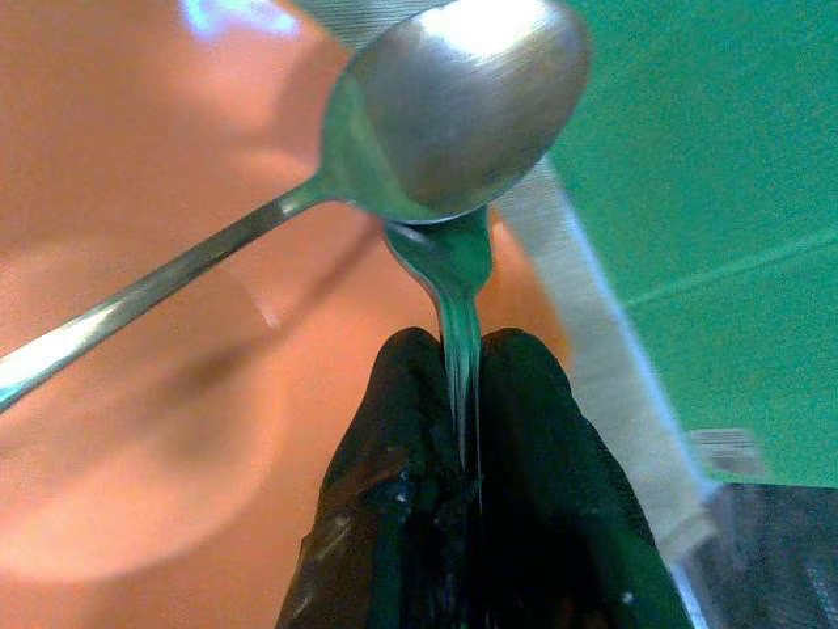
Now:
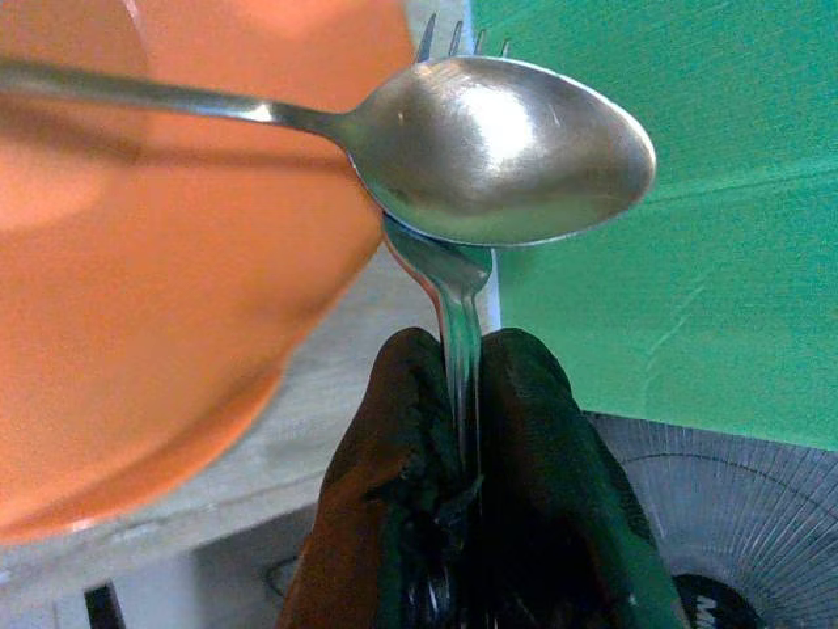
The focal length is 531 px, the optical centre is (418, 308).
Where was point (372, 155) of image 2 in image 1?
moved
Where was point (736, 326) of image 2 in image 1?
out of view
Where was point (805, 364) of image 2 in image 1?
out of view
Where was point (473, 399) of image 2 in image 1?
on the gripper
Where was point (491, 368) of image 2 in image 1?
on the gripper
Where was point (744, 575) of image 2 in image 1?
out of view
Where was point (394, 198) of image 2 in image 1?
moved
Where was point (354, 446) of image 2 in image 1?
on the gripper
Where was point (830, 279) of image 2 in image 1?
out of view
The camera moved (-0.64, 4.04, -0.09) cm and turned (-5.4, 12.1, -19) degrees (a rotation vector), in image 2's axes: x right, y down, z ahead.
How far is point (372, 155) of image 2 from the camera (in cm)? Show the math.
In image 1: it moved, so can't triangulate
Estimated depth: about 12.0 cm
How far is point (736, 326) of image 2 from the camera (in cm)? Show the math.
In image 1: out of view, so can't triangulate
Estimated depth: about 15.1 cm
